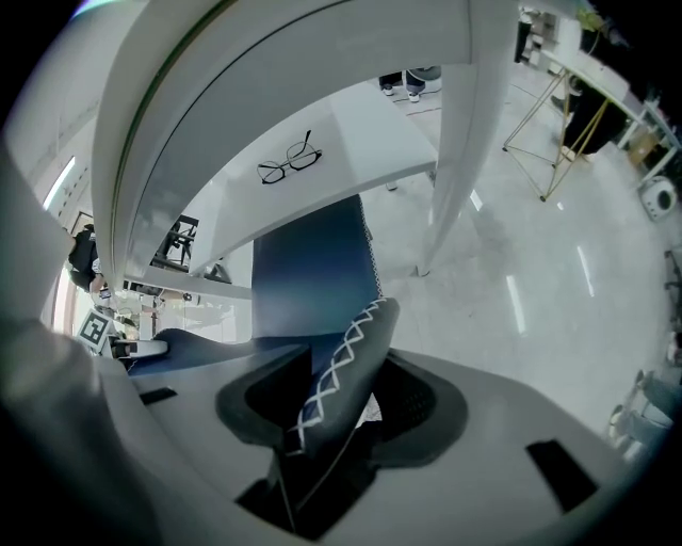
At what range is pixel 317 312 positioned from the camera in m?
0.356

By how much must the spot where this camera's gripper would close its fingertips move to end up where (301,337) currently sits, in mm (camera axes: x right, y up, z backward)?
(-89, -106, -247)

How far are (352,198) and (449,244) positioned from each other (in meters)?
0.534

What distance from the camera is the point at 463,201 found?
18.0 cm

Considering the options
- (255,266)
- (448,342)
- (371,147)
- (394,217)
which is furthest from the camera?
(394,217)

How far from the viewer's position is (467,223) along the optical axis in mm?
637

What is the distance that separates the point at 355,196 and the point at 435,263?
0.492 metres

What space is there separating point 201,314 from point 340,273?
178.8 cm

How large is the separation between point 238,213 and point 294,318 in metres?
0.280

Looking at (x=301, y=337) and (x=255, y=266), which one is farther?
(x=255, y=266)

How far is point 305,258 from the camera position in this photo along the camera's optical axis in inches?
15.76

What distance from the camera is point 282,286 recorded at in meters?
0.409

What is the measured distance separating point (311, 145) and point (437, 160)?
0.237 metres

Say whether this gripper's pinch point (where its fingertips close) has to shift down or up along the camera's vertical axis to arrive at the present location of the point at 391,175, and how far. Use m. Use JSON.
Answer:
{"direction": "up", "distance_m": 0.183}

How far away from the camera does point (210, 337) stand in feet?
3.896

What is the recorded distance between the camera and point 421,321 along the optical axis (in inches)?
24.70

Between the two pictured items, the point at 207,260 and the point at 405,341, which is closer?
the point at 207,260

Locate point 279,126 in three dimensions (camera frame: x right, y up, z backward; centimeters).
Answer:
(-18.7, 43.1, -36.9)

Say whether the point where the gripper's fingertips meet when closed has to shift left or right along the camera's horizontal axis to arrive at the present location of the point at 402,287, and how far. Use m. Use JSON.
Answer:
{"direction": "right", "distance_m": 0.277}

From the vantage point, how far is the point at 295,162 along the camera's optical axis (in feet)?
0.900

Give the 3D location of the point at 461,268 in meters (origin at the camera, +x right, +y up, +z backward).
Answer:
(0.526, 0.007, -0.610)

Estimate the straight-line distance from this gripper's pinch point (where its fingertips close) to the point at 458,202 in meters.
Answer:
0.237

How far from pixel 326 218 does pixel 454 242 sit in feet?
1.985

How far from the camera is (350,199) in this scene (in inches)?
15.57

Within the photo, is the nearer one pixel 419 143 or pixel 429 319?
pixel 419 143

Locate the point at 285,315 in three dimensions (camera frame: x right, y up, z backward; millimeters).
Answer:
(-145, -115, -387)

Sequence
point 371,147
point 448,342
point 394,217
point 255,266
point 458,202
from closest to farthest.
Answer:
point 458,202
point 371,147
point 255,266
point 448,342
point 394,217
